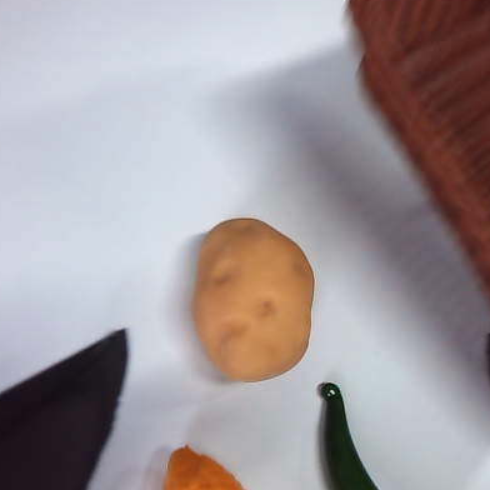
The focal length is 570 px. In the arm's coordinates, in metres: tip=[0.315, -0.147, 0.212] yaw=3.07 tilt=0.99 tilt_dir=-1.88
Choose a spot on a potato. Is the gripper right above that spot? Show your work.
Potato: at (253, 296)
Spot straight below the gripper: (193, 476)
Gap right in the image ≈ 0.015 m
Gap up in the image ≈ 0.078 m
Image right, in the arm's axes = (cos(yaw), sin(yaw)) = (cos(3.07), sin(3.07)) = (-0.997, 0.072)
Image up, in the arm's axes = (-sin(yaw), cos(yaw)) = (-0.072, -0.997)
Move = gap right × image right + gap up × image up = 0.015 × (-0.997, 0.072) + 0.078 × (-0.072, -0.997) = (-0.021, -0.077) m
Goal = tip + move = (0.315, -0.147) + (-0.021, -0.077) = (0.294, -0.224) m
Distance to move = √((-0.021)² + (-0.077)²) = 0.080 m
Lined up (within 0.02 m)? 0.080 ≥ 0.02, so no
